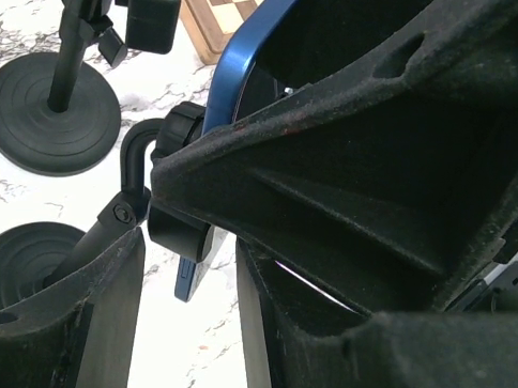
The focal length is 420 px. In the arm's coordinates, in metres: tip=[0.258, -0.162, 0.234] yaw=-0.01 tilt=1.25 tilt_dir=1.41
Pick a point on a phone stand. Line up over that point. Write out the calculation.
Phone stand: pixel (50, 108)
Where the gripper would land: (189, 241)
Offset right in the picture ≈ -0.046 m
Offset up in the picture ≈ 0.148 m
Picture right, in the arm's axes = (cos(yaw), sin(yaw)) = (cos(-0.01), sin(-0.01)) = (1.000, -0.010)
Picture up, in the arm's axes = (-sin(yaw), cos(yaw)) = (0.010, 1.000)
Move = offset right × picture right + offset up × picture up = -0.046 × (1.000, -0.010) + 0.148 × (0.010, 1.000) = (-0.045, 0.148) m
Goal = tip + move = (0.258, -0.162) + (-0.045, 0.148) = (0.213, -0.014) m
Distance to move = √((-0.045)² + 0.148²) = 0.155 m
Already lined up (within 0.02 m)? 0.155 ≥ 0.02, so no
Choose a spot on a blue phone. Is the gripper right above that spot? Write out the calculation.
Blue phone: pixel (237, 71)
Where the gripper would land: (189, 241)
Offset right in the picture ≈ -0.015 m, after correcting for the viewing angle (in raw pixels, the point is right of the landing spot)
Offset up in the picture ≈ 0.025 m
Picture right, in the arm's axes = (cos(yaw), sin(yaw)) = (cos(-0.01), sin(-0.01)) = (1.000, -0.010)
Picture up, in the arm's axes = (-sin(yaw), cos(yaw)) = (0.010, 1.000)
Move = offset right × picture right + offset up × picture up = -0.015 × (1.000, -0.010) + 0.025 × (0.010, 1.000) = (-0.015, 0.025) m
Goal = tip + move = (0.258, -0.162) + (-0.015, 0.025) = (0.243, -0.137) m
Distance to move = √((-0.015)² + 0.025²) = 0.029 m
Lined up (within 0.02 m)? 0.029 ≥ 0.02, so no
